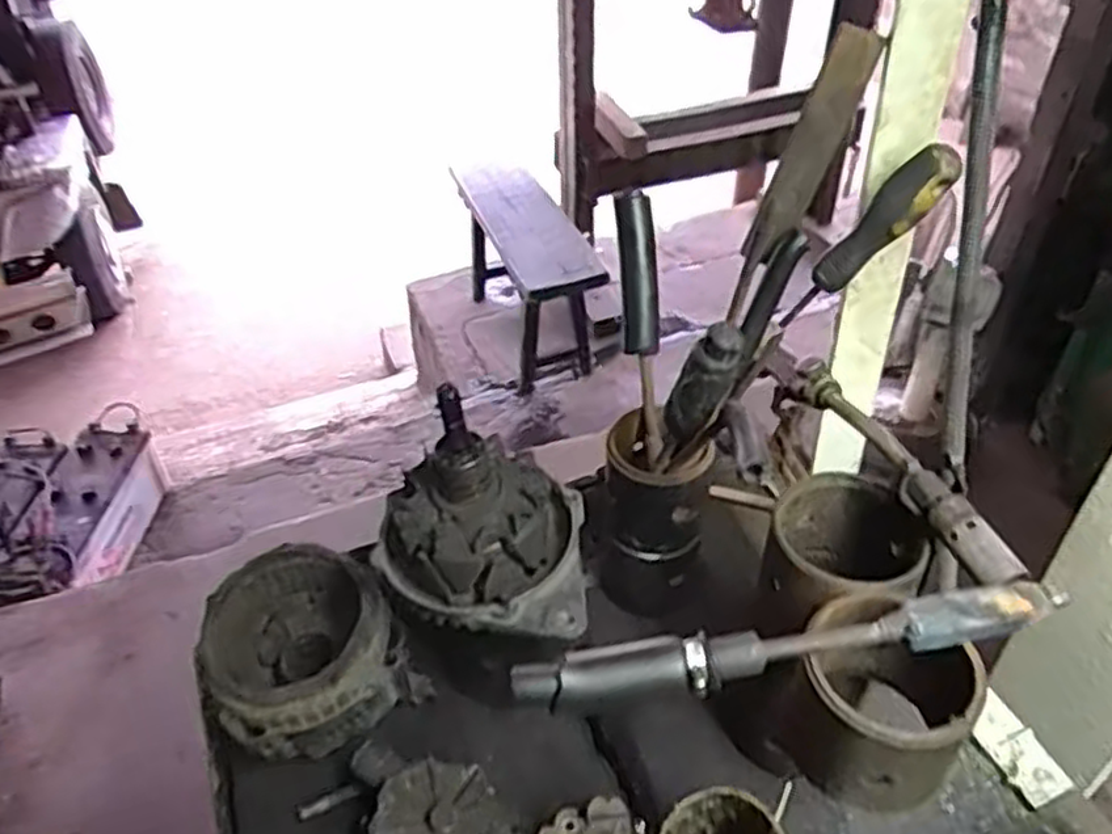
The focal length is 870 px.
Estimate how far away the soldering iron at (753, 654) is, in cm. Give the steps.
Opposite edges: (511, 691), (1055, 607)
Real size parallel to the image plane ≈ 27.7 cm
Size in the image = √((1055 - 511)² + (691 - 607)²) = 550 px
Depth = focal length × real size / size in the image = 870 × 27.7 / 550 = 43.8 cm
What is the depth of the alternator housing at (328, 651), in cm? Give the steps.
Opposite edges: (204, 714), (394, 616)
Real size parallel to the image plane ≈ 16.2 cm
Size in the image = √((394 - 204)² + (714 - 616)²) = 214 px
Depth = focal length × real size / size in the image = 870 × 16.2 / 214 = 65.9 cm
